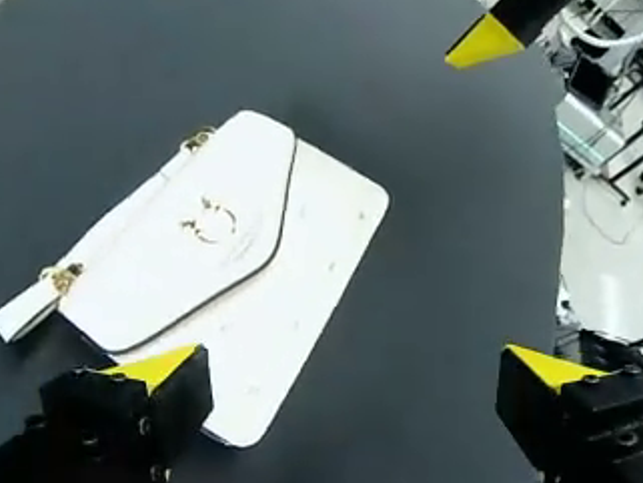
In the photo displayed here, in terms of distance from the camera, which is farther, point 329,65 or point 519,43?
point 329,65

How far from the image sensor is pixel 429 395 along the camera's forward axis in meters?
0.313

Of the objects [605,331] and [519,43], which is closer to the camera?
[519,43]

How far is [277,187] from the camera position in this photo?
27.1 cm

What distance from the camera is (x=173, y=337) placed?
21.3cm

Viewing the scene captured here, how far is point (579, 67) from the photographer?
1624 mm

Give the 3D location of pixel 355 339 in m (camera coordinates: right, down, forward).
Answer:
(0.025, 0.074, 0.313)

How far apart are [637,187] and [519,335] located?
8.402 feet

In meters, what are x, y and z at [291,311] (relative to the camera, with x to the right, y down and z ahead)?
(-0.017, 0.040, 0.242)

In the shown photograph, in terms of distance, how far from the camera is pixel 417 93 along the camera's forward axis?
0.466m

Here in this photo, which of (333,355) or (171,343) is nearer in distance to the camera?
(171,343)

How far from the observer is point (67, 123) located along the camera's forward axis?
11.72 inches

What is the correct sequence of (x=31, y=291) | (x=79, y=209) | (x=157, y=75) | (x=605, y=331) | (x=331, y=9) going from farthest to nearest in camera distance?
(x=605, y=331), (x=331, y=9), (x=157, y=75), (x=79, y=209), (x=31, y=291)

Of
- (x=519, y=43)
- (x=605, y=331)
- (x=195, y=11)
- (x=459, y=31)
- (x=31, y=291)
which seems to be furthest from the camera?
(x=605, y=331)

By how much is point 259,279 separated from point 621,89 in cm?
260.1

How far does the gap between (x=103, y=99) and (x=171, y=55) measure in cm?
8.5

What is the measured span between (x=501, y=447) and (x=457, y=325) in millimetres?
119

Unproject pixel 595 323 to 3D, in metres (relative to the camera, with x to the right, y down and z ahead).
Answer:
(1.163, 0.378, 1.522)

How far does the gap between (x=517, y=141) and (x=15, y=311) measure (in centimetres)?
56.0

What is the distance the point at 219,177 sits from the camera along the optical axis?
262mm

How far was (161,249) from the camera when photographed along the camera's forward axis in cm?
23.0

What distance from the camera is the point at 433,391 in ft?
1.036

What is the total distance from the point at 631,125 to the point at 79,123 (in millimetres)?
3336
